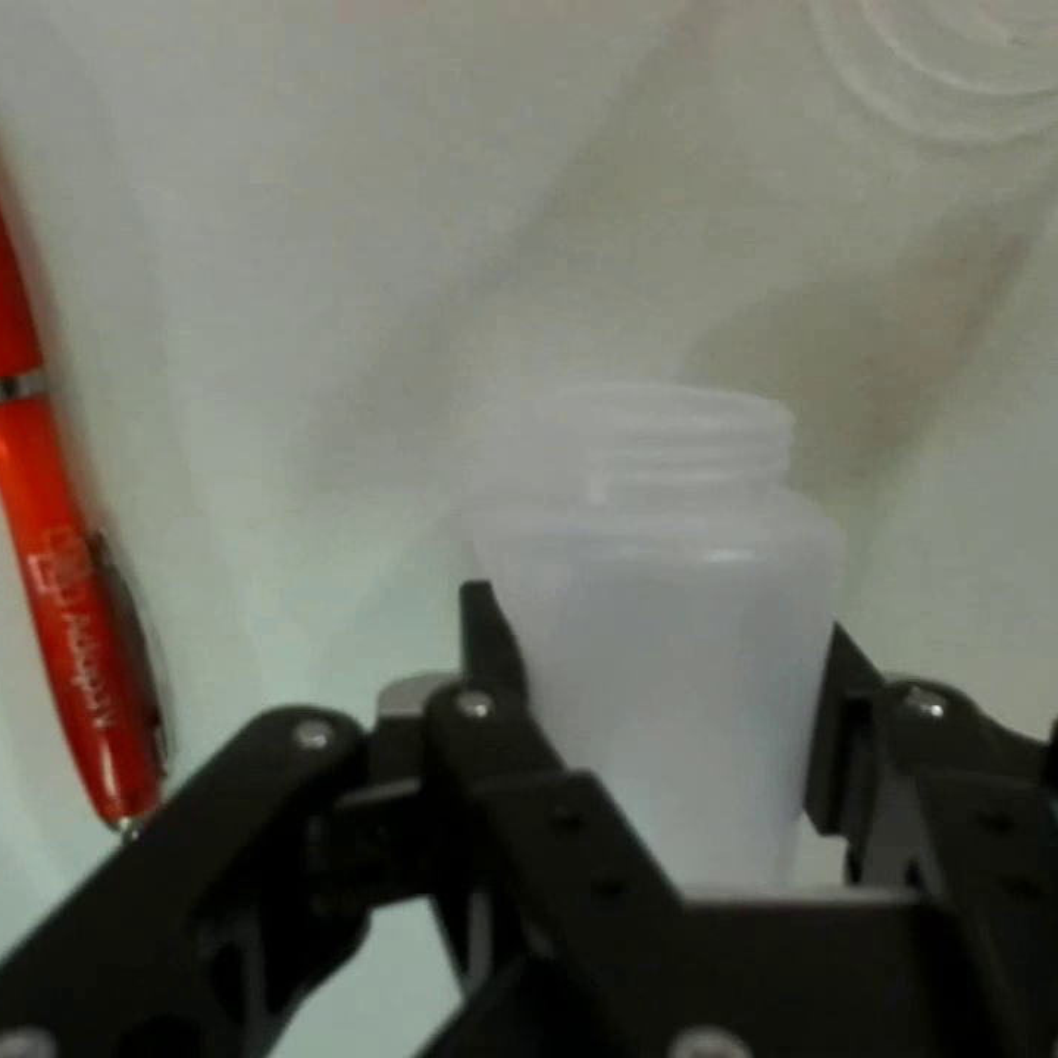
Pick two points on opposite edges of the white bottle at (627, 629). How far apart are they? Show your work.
Physical size ≈ 4.4 cm
Edge pixels: (507, 617), (825, 649)
Size in the image = √((825 - 507)² + (649 - 617)²) = 320 px
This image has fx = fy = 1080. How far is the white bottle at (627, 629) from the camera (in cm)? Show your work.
Distance from the camera = focal length × physical size / size in the image = 1080 × 4.4 / 320 = 14.8 cm
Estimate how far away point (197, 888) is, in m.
0.094
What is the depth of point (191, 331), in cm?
17.1
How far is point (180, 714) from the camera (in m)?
0.188
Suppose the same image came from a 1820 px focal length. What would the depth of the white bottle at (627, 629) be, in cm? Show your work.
Distance from the camera = focal length × physical size / size in the image = 1820 × 4.4 / 320 = 25.0 cm
